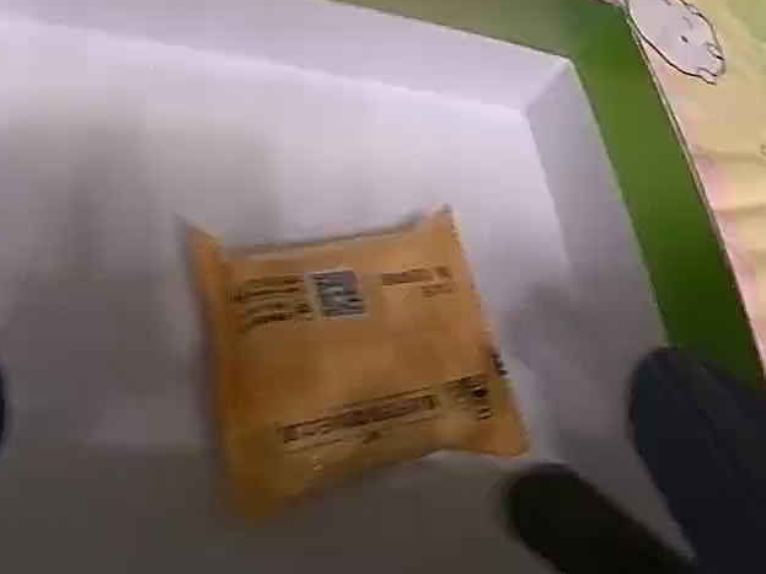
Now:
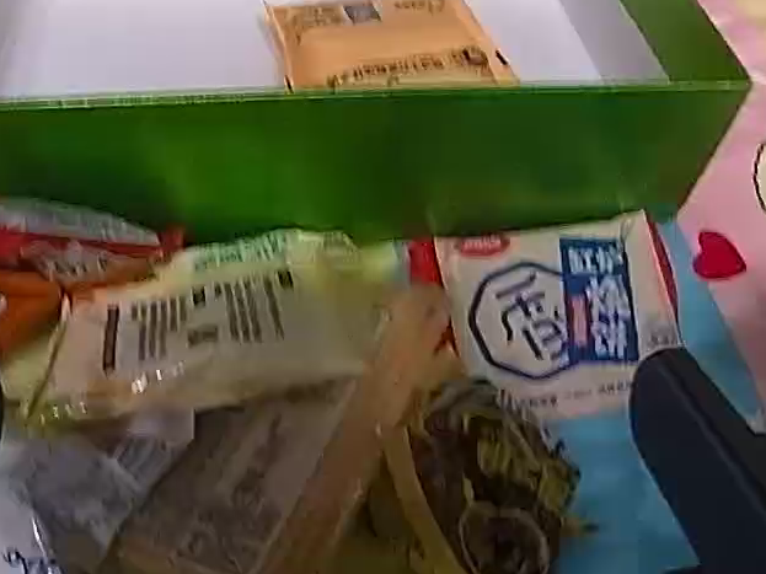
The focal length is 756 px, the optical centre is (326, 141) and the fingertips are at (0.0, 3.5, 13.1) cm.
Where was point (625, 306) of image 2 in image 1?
out of view
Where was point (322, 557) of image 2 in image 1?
out of view
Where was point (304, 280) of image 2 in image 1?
out of view
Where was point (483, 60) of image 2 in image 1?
[483, 388]
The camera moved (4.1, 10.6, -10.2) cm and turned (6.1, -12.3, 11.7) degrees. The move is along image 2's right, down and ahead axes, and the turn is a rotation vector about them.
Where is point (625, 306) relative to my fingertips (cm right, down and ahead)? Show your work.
Same point in image 1: out of view, so can't triangulate
Estimated depth ≈ 22.7 cm
Right of the camera ≈ 9.7 cm
Down from the camera ≈ 5.3 cm
From the fingertips = (right, down, depth) - fingertips = (9.7, 5.3, 22.7) - (0.0, 3.5, 13.1) = (9.7, 1.8, 9.6) cm
Is that point where the fingertips would close? no
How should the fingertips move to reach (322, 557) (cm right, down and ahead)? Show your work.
Same point in image 1: out of view, so can't triangulate
Estimated depth ≈ 15.3 cm
Right of the camera ≈ -0.1 cm
Down from the camera ≈ 9.4 cm
From the fingertips = (right, down, depth) - fingertips = (-0.1, 9.4, 15.3) - (0.0, 3.5, 13.1) = (-0.1, 5.9, 2.2) cm
Is that point where the fingertips would close? no
